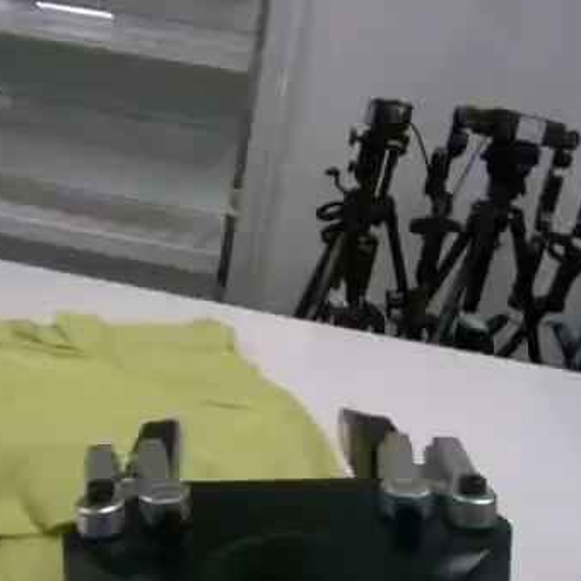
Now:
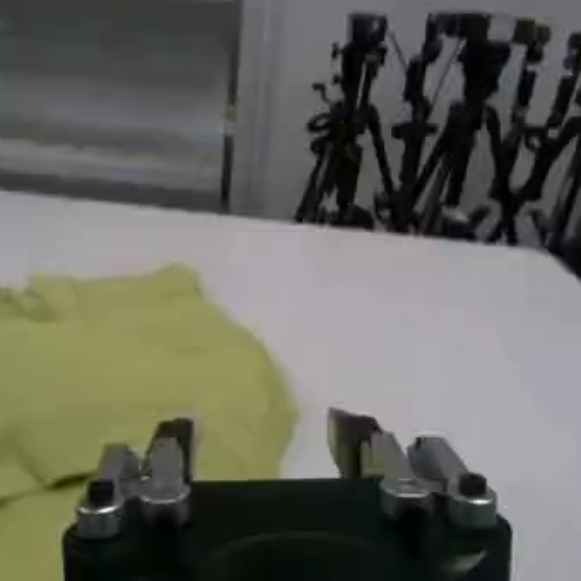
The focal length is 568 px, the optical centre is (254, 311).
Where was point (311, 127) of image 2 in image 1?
[320, 215]
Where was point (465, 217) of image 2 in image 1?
[483, 325]
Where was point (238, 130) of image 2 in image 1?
[242, 211]
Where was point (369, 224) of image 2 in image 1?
[379, 324]
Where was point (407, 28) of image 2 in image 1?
[430, 122]
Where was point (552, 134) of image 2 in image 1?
[578, 243]
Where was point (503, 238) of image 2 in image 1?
[522, 350]
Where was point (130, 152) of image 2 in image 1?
[123, 224]
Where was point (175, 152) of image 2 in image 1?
[171, 228]
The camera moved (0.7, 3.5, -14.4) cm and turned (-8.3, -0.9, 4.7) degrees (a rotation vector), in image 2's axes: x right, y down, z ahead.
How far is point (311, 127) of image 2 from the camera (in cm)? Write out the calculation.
In image 1: (320, 215)
Lens distortion: small
Without the rotation = (320, 215) rotated by (8.3, 0.9, -4.7) degrees = (320, 122)
Parallax in x = 320 − 311 = 9 px, too small to triangulate
Depth by eye ≈ 140.8 cm
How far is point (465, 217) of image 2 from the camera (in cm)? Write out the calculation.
In image 1: (483, 325)
Lens distortion: small
Without the rotation = (483, 325) rotated by (8.3, 0.9, -4.7) degrees = (493, 223)
Parallax in x = 493 − 465 = 28 px
Pixels from centre = 493 − 254 = 239 px
Depth = (focal length × move right − pixels from centre × move ahead) / parallax = (568 × 0.7 − 239 × (-14.4)) / 28 = (397.6 − (-3441.6)) / 28 = 3839.2 / 28 = 137.1 cm
